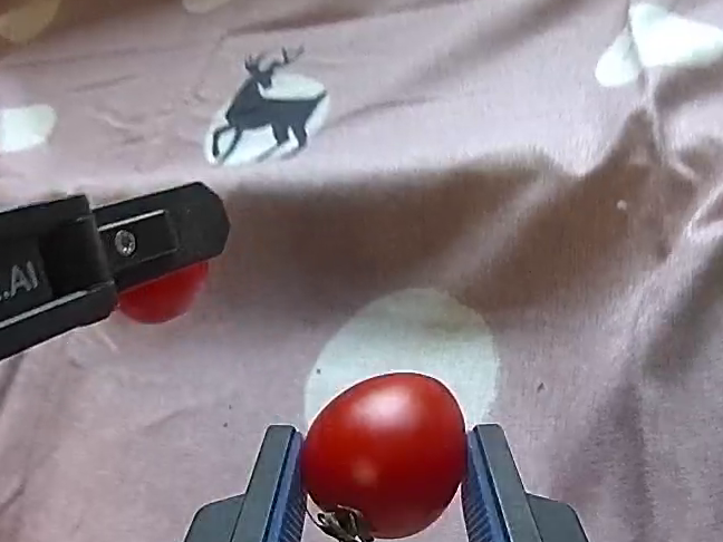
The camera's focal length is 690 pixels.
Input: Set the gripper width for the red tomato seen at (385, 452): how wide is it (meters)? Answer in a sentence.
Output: The breadth of the red tomato seen at (385, 452) is about 0.03 meters.
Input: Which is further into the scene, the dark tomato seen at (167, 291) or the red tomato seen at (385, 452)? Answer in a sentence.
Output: From the camera's viewpoint, the farther of the dark tomato seen at (167, 291) and the red tomato seen at (385, 452) is the dark tomato.
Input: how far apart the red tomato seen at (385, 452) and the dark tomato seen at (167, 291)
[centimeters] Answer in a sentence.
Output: In the real scene, the red tomato seen at (385, 452) and the dark tomato seen at (167, 291) are separated by 7 centimeters, point to point.
